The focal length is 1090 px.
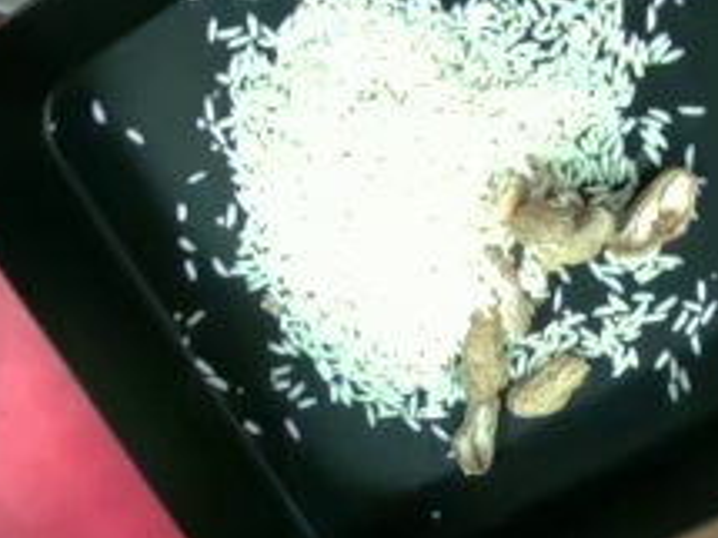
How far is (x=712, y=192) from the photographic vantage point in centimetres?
27.3

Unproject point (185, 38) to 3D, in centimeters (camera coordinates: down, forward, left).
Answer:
(-6.0, 29.2, 4.4)

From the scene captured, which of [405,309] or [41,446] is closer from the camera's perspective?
[405,309]

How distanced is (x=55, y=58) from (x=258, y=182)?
59mm

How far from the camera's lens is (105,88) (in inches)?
11.79

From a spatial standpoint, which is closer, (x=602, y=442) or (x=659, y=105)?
(x=659, y=105)

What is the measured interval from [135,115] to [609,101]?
0.412ft

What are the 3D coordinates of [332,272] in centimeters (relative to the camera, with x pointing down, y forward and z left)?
(0.1, 29.8, 0.6)

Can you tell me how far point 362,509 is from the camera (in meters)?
0.316

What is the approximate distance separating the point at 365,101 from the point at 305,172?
0.025m

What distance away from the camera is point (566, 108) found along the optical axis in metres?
0.274

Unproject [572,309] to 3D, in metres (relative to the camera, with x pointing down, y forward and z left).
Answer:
(0.011, 0.287, -0.058)

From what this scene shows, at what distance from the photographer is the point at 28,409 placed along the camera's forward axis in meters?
0.329

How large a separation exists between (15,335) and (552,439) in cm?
15.7

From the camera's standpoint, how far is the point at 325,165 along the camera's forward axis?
29.2 centimetres

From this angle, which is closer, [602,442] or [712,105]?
[712,105]

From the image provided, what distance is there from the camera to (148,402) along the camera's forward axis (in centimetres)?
29.7

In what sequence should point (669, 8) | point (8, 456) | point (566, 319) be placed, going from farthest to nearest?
point (8, 456) → point (566, 319) → point (669, 8)

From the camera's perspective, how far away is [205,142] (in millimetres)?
298

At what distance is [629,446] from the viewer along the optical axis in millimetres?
294

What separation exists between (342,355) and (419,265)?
3.5 centimetres

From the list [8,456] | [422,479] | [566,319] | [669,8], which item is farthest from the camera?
[8,456]

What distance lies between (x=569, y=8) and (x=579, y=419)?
110 millimetres
